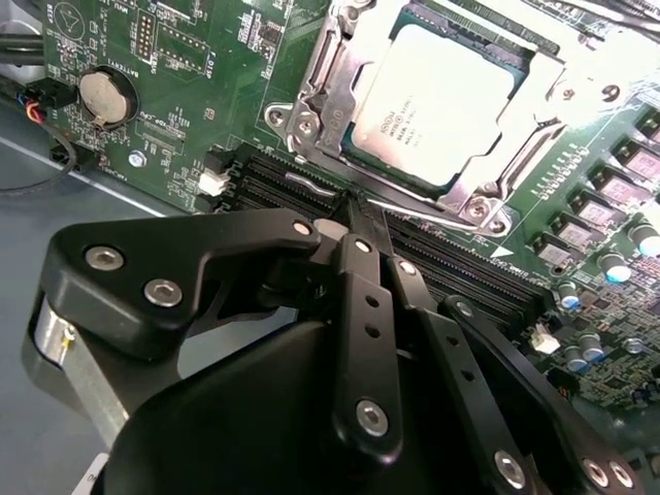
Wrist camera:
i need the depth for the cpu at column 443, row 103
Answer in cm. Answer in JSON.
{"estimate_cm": 13.1}
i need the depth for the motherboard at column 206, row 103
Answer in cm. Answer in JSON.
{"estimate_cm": 15.9}
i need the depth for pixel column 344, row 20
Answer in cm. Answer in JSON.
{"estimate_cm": 12.7}
